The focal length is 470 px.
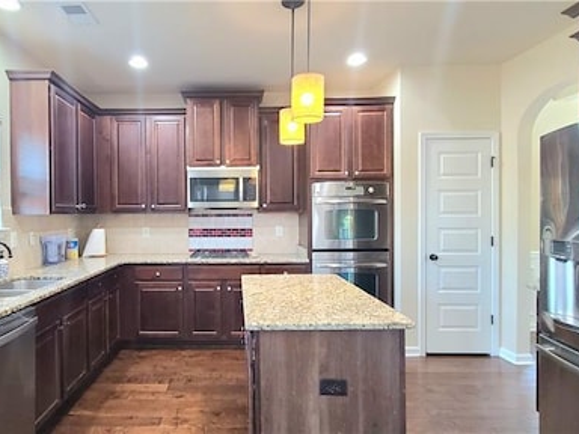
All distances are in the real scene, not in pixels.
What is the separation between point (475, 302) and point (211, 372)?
252 centimetres

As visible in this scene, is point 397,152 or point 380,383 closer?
point 380,383

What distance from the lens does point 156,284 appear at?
14.4ft

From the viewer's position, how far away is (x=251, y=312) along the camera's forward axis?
2.17 metres

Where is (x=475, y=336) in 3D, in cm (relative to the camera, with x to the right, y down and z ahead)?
(169, 111, 460)

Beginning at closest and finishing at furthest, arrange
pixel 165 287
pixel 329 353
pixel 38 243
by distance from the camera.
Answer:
1. pixel 329 353
2. pixel 38 243
3. pixel 165 287

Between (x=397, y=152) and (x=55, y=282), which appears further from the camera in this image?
(x=397, y=152)

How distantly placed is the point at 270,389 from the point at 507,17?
119 inches

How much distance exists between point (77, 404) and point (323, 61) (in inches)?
134

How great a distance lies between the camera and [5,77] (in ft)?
10.6

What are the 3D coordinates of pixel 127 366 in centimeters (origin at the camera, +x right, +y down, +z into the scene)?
(-142, 132, 392)

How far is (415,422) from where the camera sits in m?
3.11

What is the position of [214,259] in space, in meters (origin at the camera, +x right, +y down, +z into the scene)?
(-0.74, 0.42, 4.49)

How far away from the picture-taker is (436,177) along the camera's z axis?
453 centimetres

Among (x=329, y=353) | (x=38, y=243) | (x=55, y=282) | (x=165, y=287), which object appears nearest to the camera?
(x=329, y=353)

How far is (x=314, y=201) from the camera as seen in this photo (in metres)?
4.49

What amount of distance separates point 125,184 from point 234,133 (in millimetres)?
1258

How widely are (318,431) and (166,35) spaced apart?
2864mm

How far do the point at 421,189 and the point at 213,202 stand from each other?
1983mm

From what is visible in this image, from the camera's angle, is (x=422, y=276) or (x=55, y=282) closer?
(x=55, y=282)

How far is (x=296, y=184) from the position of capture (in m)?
4.83

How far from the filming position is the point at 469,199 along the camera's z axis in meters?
4.55

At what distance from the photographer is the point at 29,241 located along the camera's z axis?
3569mm
